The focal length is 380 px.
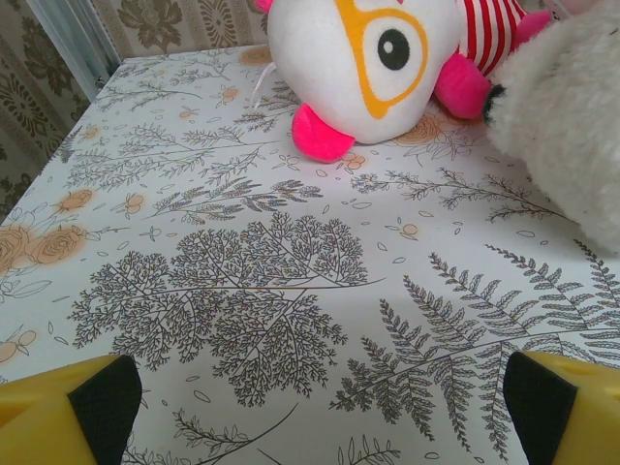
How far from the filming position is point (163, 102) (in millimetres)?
327

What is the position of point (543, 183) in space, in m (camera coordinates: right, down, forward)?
(0.097, -0.021, 0.158)

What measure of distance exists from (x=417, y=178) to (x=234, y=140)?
0.134m

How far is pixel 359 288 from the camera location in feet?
0.613

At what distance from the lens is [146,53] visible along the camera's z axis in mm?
421

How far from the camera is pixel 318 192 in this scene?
0.233 metres

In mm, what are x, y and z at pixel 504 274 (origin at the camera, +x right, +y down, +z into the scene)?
(93, 20, 182)

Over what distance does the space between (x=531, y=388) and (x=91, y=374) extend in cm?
9.5

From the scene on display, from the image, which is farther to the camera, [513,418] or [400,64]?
[400,64]

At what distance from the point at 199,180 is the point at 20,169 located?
0.688 feet

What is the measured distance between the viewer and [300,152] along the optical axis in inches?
10.23

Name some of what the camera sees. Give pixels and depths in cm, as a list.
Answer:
- cream plush (572, 106): 13.4 cm

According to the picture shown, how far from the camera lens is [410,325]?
17.1 centimetres

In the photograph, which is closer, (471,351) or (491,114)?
(471,351)

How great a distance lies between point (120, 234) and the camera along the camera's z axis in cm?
23.0

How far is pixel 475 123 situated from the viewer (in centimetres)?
25.7

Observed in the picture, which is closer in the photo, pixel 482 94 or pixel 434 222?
pixel 434 222

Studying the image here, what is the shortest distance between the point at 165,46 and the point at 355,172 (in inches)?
12.15
